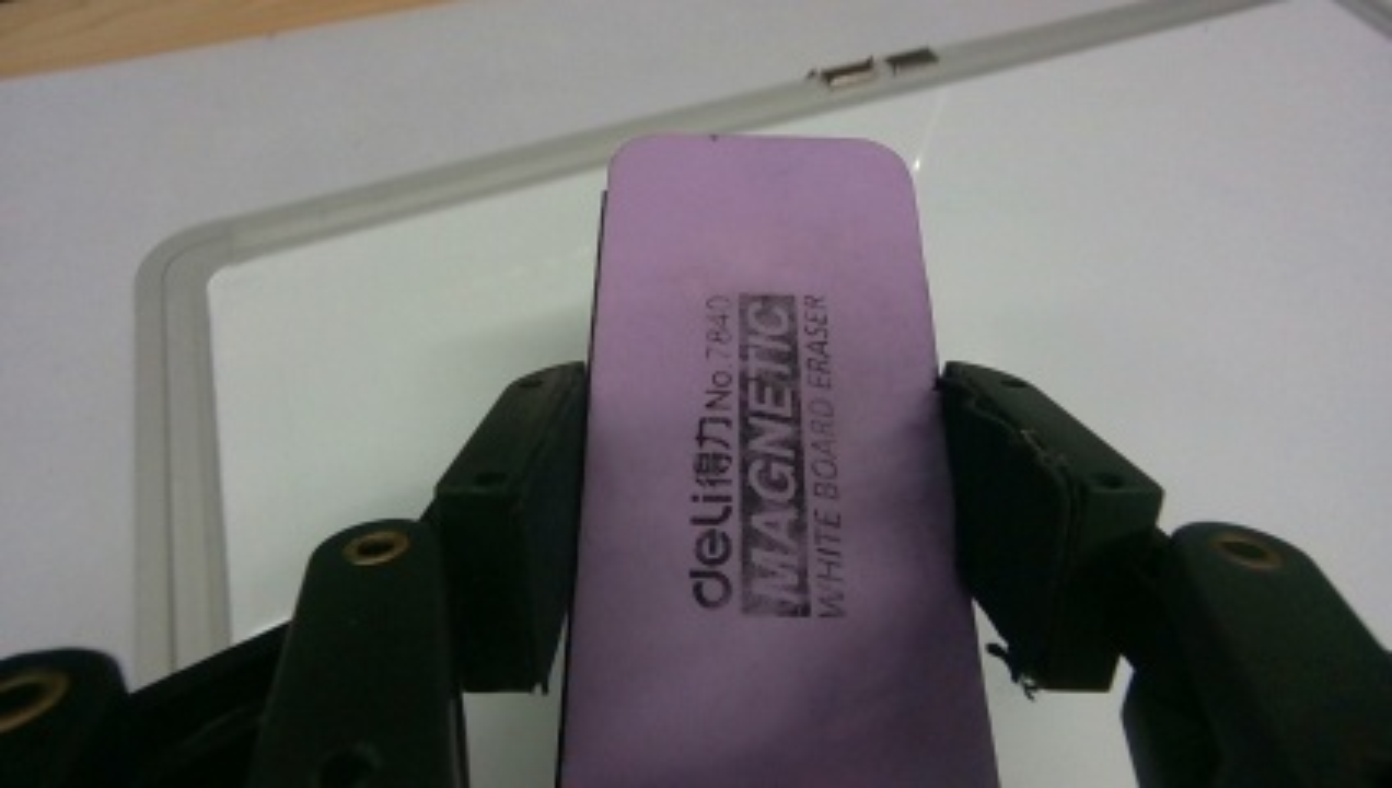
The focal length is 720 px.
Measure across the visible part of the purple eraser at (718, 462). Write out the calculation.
Actual size ≈ 4.4 cm
Opposite edges: (589, 462), (943, 462)
Size in pixels = 943 − 589 = 354 px
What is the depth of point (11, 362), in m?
0.19
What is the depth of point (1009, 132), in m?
0.24
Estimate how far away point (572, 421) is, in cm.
8.5
